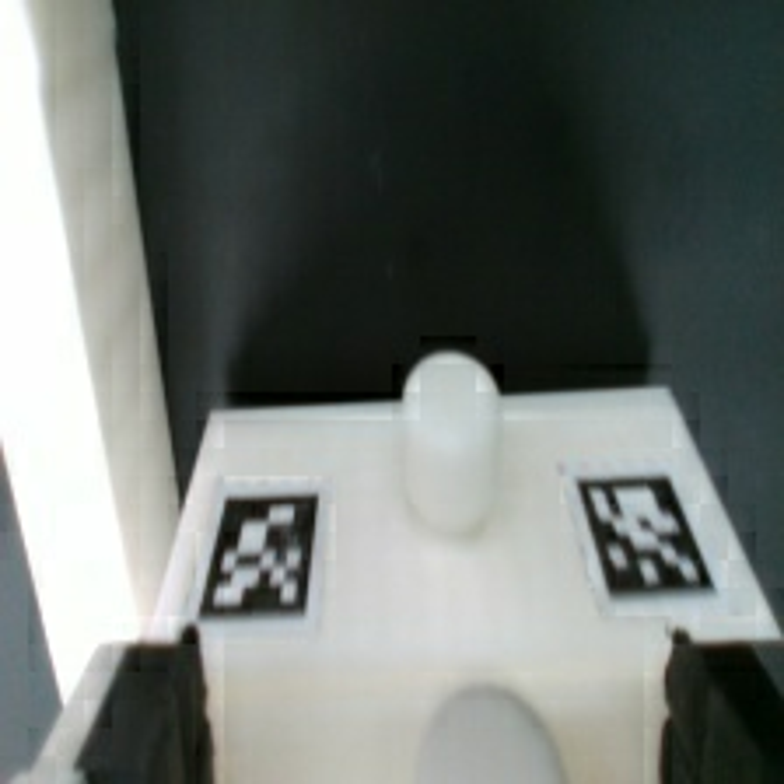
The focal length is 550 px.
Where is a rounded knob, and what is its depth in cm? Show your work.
Location: (446, 439)
Endpoints: (404, 442), (498, 442)
Apparent size = 498 - 404 = 94 px
Actual size ~ 1.7 cm
Distance from the camera = focal length * actual size / apparent size = 550 * 1.7 / 94 = 9.9 cm
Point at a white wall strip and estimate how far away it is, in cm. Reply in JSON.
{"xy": [71, 351], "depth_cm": 10.1}
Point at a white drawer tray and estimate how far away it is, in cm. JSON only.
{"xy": [439, 579], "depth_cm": 9.4}
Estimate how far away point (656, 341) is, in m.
0.134
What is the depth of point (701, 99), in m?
0.119
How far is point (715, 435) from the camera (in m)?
0.141
